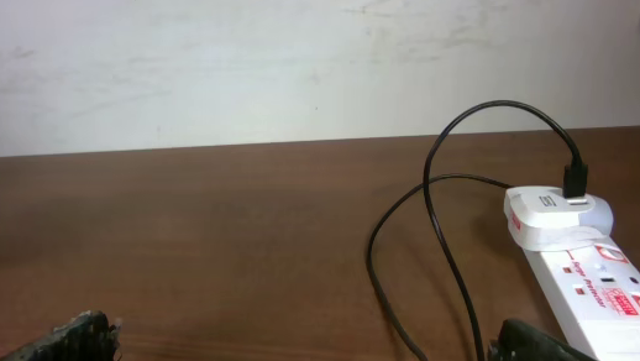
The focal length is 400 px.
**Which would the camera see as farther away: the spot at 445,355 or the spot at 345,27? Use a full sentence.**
Comparing the spot at 445,355 with the spot at 345,27, the object at greater depth is the spot at 345,27.

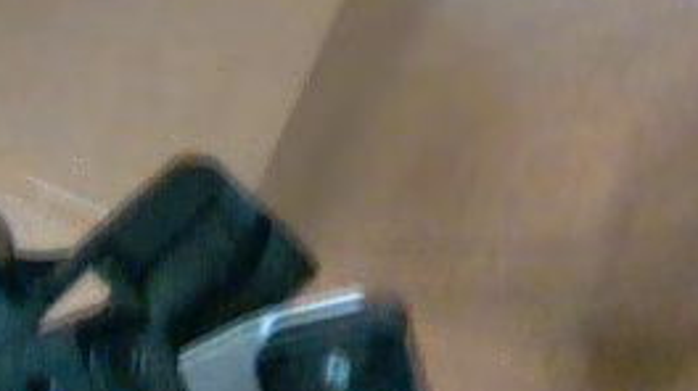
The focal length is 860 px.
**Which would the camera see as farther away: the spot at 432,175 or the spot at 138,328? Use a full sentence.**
Comparing the spot at 432,175 with the spot at 138,328, the object at greater depth is the spot at 432,175.

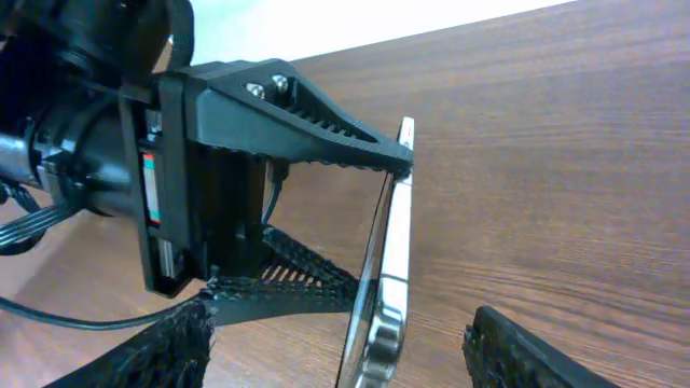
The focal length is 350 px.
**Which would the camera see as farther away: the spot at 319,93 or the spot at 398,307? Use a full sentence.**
Comparing the spot at 319,93 with the spot at 398,307, the object at greater depth is the spot at 319,93.

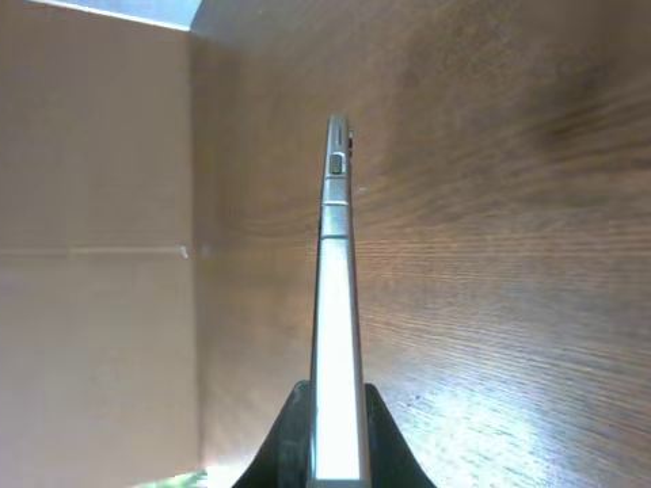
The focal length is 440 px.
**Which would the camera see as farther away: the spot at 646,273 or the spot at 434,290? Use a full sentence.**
Comparing the spot at 646,273 with the spot at 434,290, the object at greater depth is the spot at 434,290.

